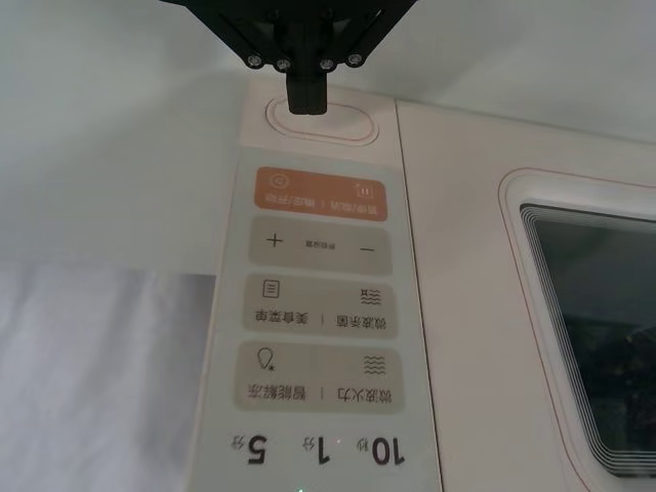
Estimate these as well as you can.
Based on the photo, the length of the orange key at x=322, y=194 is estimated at 0.059 metres.
